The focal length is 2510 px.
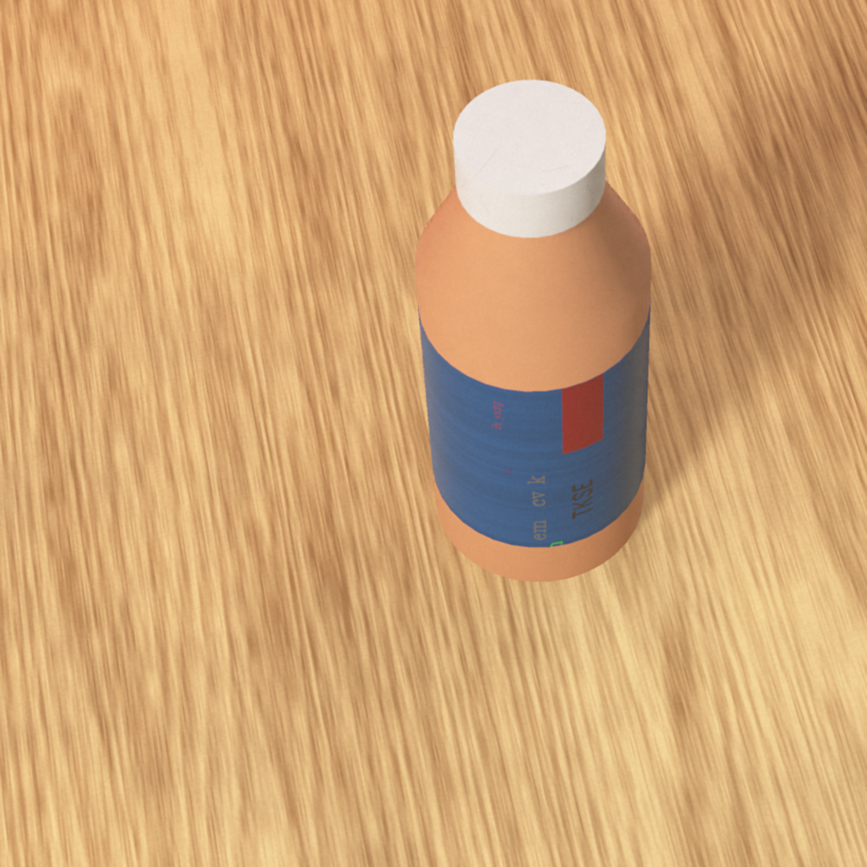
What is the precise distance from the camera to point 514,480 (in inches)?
21.60

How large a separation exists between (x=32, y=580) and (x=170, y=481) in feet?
0.135

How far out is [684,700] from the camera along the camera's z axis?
563 mm

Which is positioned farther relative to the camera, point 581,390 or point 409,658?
point 409,658

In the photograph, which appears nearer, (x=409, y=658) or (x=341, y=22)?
(x=409, y=658)

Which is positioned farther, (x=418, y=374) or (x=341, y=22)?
(x=341, y=22)

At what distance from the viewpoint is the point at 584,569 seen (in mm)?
582

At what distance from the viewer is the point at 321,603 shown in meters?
0.582

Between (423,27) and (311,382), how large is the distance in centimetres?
12.2

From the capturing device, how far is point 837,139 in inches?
25.79

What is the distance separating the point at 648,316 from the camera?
530 millimetres

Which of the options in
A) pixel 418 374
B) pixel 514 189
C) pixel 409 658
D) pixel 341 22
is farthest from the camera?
pixel 341 22

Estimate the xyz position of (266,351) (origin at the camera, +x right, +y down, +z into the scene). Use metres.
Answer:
(-0.042, -0.020, 0.625)

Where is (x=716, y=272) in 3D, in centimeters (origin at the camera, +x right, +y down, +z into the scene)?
(7.1, -4.0, 63.2)

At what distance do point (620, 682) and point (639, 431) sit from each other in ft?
0.188

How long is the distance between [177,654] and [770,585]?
137 mm

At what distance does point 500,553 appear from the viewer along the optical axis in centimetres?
57.6

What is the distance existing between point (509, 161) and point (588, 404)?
0.064 meters

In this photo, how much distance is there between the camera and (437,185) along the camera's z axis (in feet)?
2.142

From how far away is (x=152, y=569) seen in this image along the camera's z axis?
23.22 inches

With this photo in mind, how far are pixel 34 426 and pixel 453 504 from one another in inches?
4.41

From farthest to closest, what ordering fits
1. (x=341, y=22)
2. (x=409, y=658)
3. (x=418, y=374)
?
(x=341, y=22)
(x=418, y=374)
(x=409, y=658)

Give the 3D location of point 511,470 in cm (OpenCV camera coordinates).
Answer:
(1.7, 0.8, 54.6)
